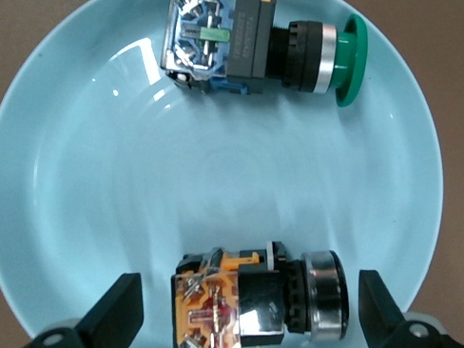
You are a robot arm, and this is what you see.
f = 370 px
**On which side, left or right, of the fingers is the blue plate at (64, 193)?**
left

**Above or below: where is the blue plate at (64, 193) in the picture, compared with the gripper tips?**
above

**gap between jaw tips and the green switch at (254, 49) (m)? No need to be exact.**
0.10 m

